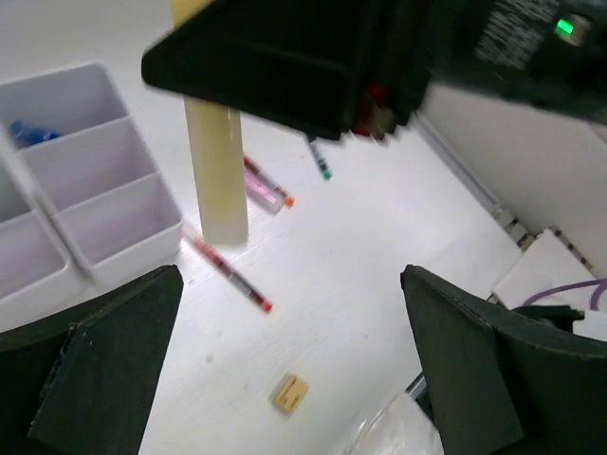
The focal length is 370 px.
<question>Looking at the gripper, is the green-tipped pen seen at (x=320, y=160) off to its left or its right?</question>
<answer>right</answer>
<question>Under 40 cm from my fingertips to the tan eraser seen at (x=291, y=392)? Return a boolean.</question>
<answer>True</answer>
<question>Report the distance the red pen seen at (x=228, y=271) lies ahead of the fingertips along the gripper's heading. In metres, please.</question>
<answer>0.146</answer>
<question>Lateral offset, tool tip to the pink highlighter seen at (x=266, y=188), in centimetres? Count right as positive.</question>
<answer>-4.5</answer>
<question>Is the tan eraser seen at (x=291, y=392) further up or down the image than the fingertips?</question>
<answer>Down</answer>
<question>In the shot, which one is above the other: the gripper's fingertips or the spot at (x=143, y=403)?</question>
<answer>The gripper's fingertips</answer>
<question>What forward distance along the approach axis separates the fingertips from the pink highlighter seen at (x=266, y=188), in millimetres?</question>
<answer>263</answer>
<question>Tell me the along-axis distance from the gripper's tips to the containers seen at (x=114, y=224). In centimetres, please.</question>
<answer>15.6</answer>
